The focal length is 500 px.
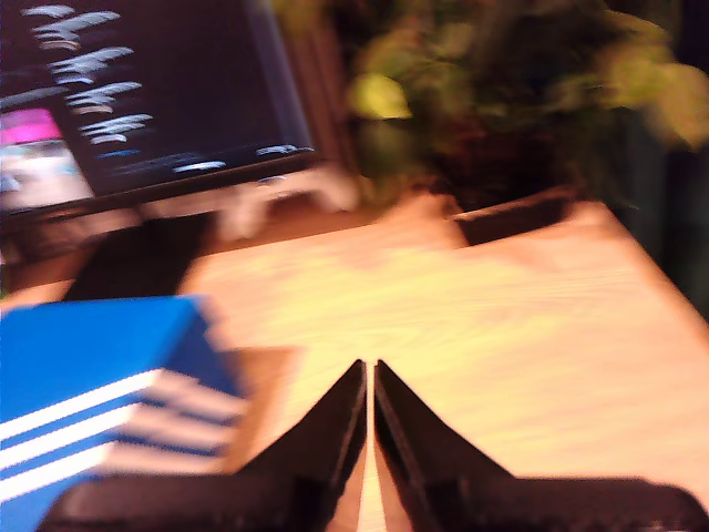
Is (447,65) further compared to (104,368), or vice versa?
(447,65)

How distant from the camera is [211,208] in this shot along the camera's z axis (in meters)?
0.706

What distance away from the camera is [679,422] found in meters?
0.329

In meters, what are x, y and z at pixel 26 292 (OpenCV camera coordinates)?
(-0.433, 0.034, 0.655)

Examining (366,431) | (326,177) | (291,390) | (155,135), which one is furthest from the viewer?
(326,177)

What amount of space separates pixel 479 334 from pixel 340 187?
0.276 m

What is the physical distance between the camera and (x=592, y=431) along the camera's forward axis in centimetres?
33.9

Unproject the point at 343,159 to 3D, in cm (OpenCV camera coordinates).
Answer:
(-2.1, -13.1, 61.7)

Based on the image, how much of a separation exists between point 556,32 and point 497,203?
18.5 centimetres

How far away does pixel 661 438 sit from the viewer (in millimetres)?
324

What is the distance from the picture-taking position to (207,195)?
27.41 inches

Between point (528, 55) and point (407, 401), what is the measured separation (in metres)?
0.389

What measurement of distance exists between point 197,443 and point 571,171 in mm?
419

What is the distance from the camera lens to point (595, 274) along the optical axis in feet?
1.467

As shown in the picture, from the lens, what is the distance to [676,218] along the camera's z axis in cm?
68.3

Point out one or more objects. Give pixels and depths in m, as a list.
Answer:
- striped shoebox (90,378): 0.325 m

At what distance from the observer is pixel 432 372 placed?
0.406 m

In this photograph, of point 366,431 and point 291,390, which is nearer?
point 366,431
